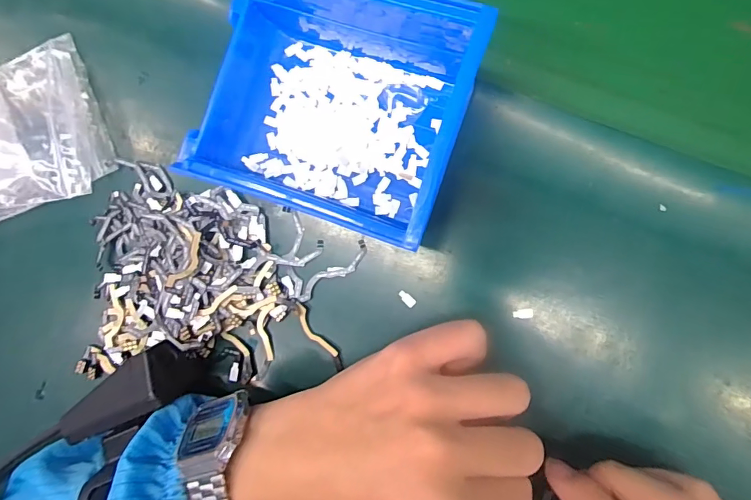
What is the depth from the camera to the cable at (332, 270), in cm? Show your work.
Opposite edges: (298, 299), (367, 247)
Physical size across the line of sight: about 5.0 cm
Apparent size = sqrt((367 - 298)^2 + (299 - 247)^2) = 86 px
Focal length: about 450 px
Depth = focal length * physical size / apparent size = 450 * 5.0 / 86 = 26.2 cm
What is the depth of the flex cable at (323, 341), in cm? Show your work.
Opposite edges: (296, 305), (344, 368)
Physical size across the line of sight: about 4.6 cm
Apparent size = sqrt((344 - 296)^2 + (368 - 305)^2) = 79 px
Depth = focal length * physical size / apparent size = 450 * 4.6 / 79 = 26.2 cm
